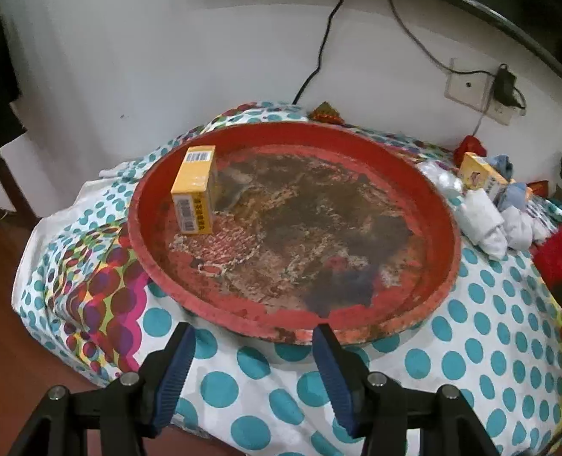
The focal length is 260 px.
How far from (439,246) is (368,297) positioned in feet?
0.33

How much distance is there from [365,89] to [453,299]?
1.317 feet

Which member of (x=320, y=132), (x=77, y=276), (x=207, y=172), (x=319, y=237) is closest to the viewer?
(x=207, y=172)

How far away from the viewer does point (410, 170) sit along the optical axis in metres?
0.30

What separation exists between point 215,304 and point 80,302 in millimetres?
128

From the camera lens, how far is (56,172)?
74.5 centimetres

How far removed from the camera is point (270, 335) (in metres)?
0.13

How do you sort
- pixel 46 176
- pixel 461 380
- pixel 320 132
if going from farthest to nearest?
pixel 46 176 > pixel 320 132 > pixel 461 380

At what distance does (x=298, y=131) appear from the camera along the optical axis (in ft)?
1.21

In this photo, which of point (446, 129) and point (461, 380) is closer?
point (461, 380)

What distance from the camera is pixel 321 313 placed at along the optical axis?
0.607 ft

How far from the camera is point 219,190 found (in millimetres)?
291

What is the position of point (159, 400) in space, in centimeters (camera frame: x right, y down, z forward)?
(-3.6, 5.2, 6.0)

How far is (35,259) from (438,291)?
0.62m

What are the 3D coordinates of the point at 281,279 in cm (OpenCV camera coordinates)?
(0.0, 4.1, 20.6)

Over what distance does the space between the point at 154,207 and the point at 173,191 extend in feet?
0.19

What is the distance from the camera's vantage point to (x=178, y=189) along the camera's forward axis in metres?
0.20

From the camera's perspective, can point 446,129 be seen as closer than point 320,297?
No

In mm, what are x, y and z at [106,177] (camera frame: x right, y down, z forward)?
(-466, -150, 588)

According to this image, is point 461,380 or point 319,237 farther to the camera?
point 319,237

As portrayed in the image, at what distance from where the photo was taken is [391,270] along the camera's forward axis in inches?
8.64

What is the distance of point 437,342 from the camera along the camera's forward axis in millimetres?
168

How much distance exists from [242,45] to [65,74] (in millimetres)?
545
